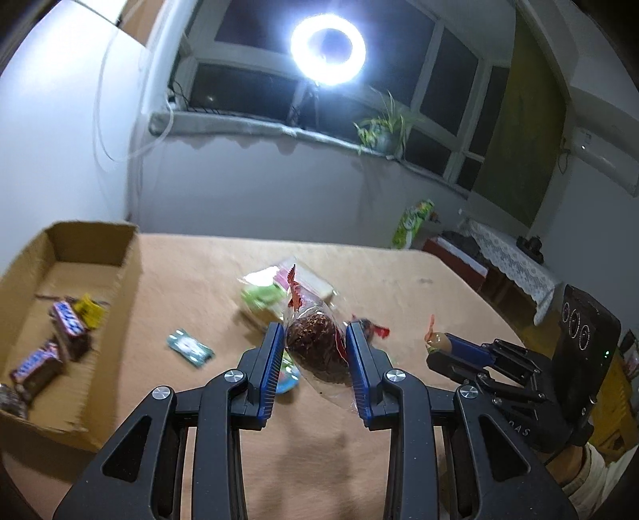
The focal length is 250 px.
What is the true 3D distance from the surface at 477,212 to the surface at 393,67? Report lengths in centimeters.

About 119.2 cm

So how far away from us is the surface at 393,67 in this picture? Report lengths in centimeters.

About 127.1 cm

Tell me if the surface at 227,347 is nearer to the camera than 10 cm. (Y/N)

N

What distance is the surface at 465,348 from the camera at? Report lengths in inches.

About 6.8 in

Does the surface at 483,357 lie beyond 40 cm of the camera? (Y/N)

N

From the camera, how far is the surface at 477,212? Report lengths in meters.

About 1.192 m

